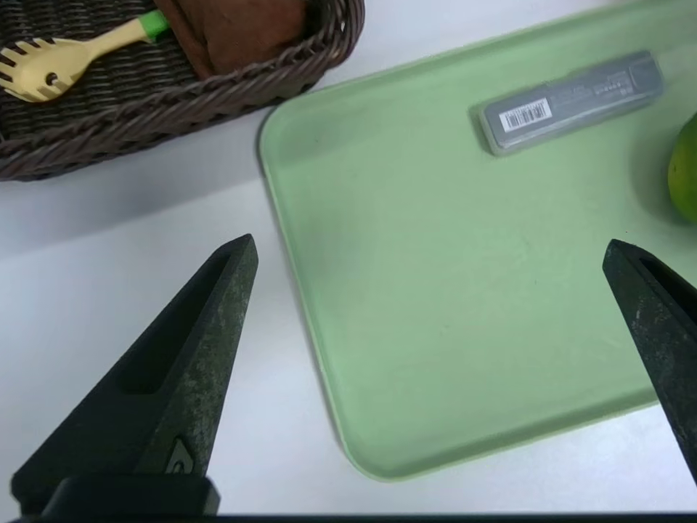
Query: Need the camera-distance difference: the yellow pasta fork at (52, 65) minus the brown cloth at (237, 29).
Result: about 2.6 inches
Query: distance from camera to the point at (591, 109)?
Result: about 11.9 inches
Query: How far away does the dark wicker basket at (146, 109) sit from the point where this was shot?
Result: about 9.9 inches
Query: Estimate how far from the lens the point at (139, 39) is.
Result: about 13.4 inches
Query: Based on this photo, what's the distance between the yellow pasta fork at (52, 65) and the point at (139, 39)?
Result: about 2.4 inches
